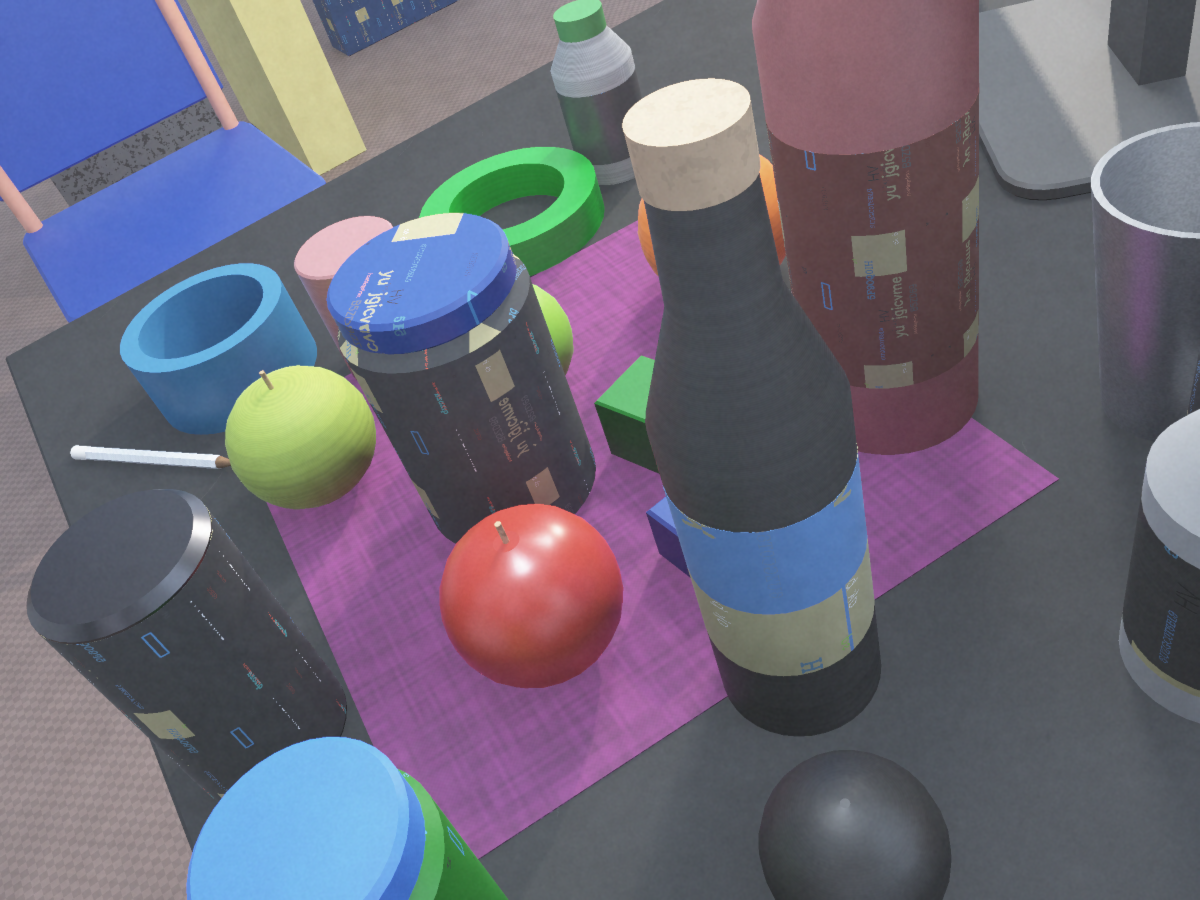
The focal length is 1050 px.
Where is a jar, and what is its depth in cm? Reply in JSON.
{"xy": [461, 370], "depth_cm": 40.1}
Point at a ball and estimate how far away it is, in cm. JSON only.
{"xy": [853, 832], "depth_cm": 29.4}
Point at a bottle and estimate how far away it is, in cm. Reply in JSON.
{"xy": [751, 426], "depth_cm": 27.8}
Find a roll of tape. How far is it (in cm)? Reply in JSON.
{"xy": [204, 323], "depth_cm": 64.5}
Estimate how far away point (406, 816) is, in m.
0.254
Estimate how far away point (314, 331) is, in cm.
65.0
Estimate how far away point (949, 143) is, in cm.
36.4
